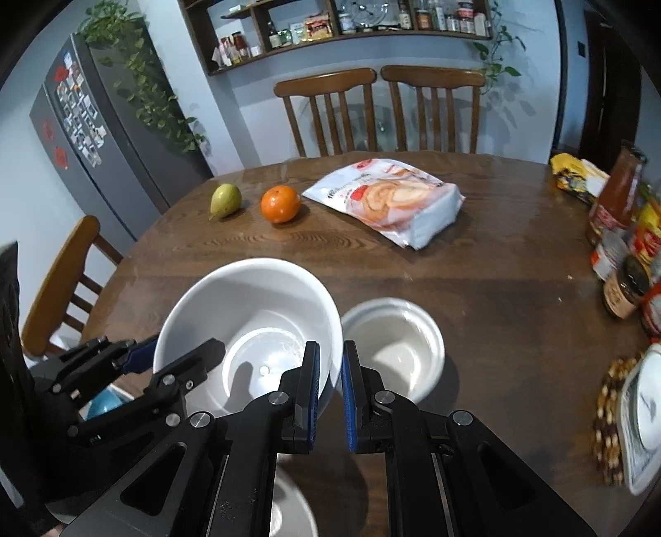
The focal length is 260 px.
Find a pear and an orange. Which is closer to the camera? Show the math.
Pear: at (226, 200), depth ≈ 40.5 cm
Orange: at (281, 202), depth ≈ 35.3 cm
Comparison: 35.3 < 40.5
Closer: orange
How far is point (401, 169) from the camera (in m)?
0.347
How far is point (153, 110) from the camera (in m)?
0.787
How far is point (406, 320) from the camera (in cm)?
19.2
